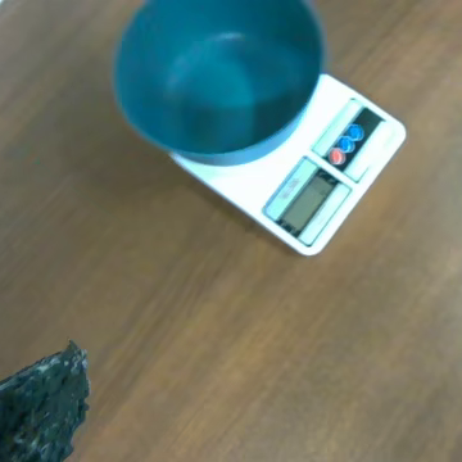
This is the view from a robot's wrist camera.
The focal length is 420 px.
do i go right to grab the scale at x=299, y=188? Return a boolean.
True
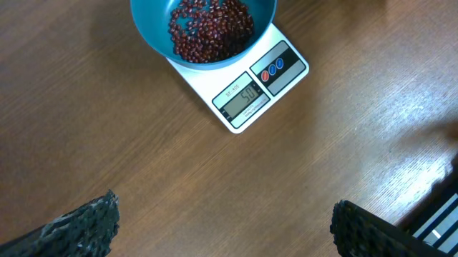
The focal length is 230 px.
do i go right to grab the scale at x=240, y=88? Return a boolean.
True
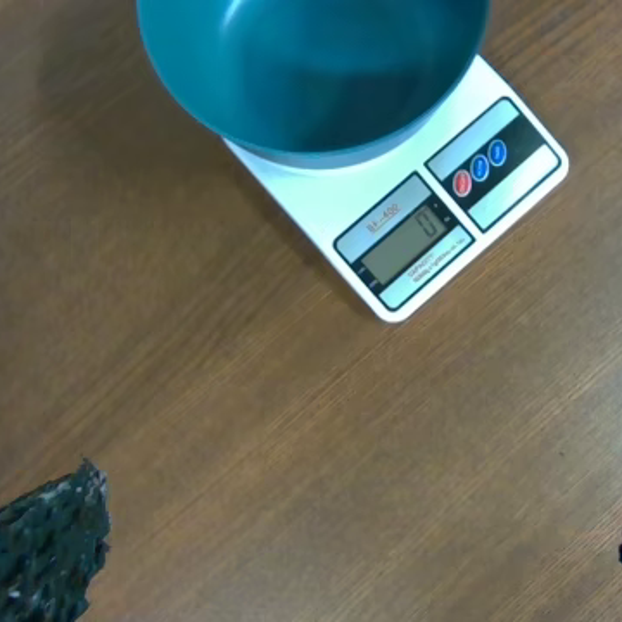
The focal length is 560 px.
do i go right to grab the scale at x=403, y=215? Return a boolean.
True
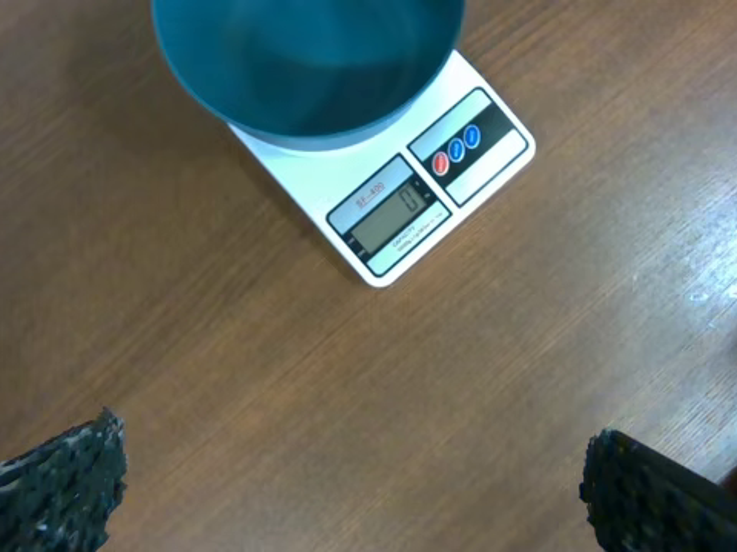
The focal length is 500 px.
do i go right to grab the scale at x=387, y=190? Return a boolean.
True
